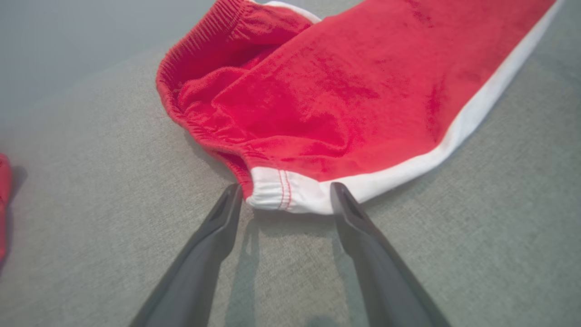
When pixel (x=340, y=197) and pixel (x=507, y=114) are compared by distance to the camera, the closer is pixel (x=340, y=197).
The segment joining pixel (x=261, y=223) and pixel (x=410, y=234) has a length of 8.2 centimeters.
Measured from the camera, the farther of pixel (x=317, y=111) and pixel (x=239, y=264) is pixel (x=317, y=111).
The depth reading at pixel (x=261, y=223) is 12.6 centimeters.
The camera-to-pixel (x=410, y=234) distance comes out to 12.0 centimeters.
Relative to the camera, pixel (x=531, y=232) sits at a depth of 11.7 centimeters.
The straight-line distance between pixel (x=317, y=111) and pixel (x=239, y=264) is 9.9 centimeters.
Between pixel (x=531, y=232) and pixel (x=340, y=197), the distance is 11.9 centimeters.
